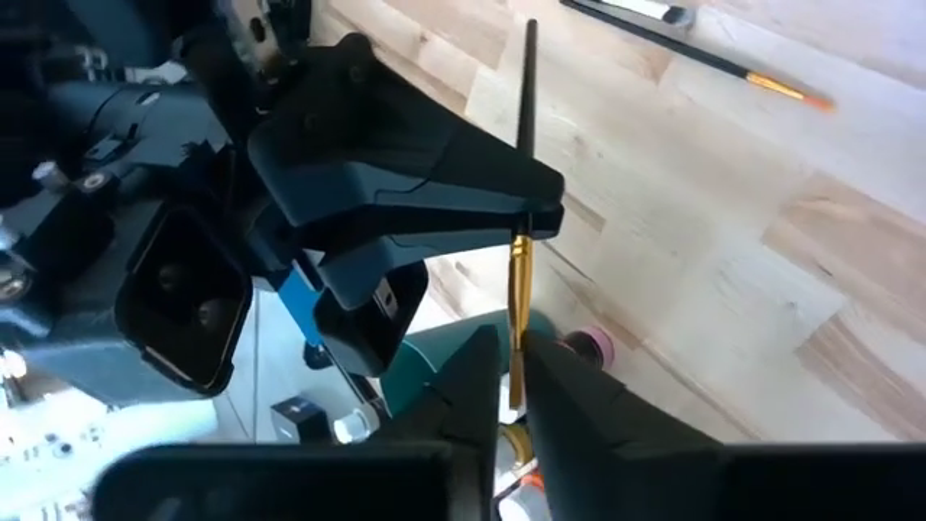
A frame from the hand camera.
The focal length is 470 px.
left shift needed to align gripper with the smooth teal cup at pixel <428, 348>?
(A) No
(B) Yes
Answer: (B) Yes
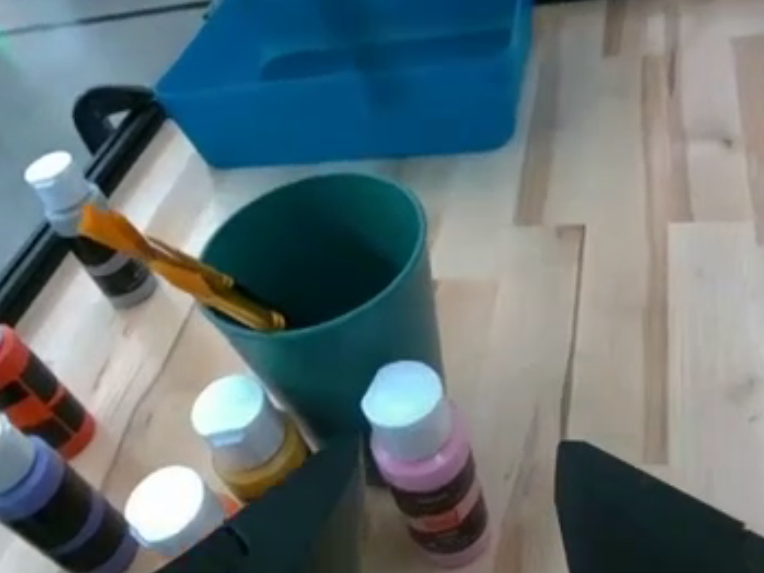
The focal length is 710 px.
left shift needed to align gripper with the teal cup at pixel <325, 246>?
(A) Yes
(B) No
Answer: (A) Yes
